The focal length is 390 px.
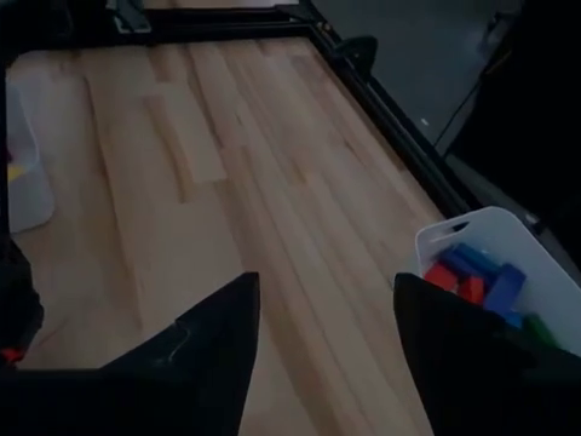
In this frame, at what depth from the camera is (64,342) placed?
0.34m

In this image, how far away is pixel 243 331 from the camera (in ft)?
0.27

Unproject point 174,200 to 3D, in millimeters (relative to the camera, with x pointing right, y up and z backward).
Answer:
(-133, 20, -451)

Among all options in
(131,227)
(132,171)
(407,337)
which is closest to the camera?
(407,337)

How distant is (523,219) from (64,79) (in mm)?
1800

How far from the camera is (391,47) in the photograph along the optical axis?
2528 mm

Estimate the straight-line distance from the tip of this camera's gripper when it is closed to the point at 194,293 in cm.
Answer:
30.4

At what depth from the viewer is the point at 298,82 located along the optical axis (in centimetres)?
63.3

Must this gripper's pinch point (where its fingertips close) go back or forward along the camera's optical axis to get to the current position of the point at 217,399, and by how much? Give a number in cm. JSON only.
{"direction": "back", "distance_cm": 4.3}

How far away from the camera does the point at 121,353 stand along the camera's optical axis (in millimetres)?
343

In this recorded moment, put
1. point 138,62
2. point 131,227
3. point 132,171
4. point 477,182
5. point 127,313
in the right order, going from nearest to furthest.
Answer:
point 127,313
point 131,227
point 132,171
point 138,62
point 477,182

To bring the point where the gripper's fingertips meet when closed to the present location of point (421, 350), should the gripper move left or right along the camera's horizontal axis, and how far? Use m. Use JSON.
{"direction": "right", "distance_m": 0.019}

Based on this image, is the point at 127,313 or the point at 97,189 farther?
the point at 97,189

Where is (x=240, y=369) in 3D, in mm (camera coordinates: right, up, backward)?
(-11, -32, -82)

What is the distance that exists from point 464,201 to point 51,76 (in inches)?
23.13

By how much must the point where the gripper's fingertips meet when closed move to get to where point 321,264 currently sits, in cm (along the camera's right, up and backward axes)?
(2.3, -3.3, -32.6)

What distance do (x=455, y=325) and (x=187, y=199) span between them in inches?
16.28

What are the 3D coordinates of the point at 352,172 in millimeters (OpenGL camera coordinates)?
(84, 62, -532)

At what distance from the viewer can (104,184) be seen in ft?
1.47

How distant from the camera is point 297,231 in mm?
455

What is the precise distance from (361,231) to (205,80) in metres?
0.33

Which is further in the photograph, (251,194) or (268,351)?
(251,194)

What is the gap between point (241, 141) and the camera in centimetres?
52.9

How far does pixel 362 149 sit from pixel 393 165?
5.0 cm

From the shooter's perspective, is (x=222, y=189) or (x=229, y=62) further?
(x=229, y=62)

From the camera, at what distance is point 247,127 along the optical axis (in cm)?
54.8

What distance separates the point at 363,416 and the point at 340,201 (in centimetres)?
24.8
